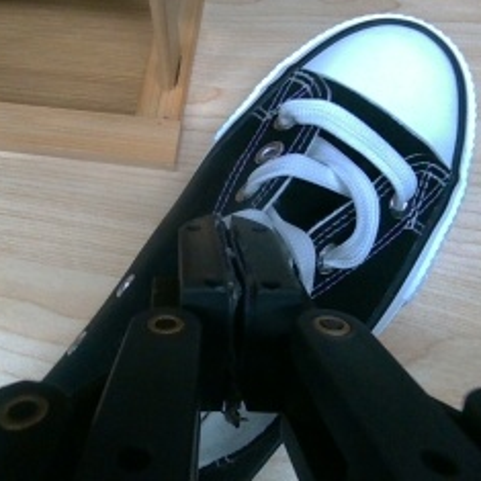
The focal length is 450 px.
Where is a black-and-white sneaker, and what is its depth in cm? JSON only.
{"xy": [336, 162], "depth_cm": 13.5}
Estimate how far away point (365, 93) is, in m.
0.15
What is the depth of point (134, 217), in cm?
19.4
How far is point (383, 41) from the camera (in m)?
0.16
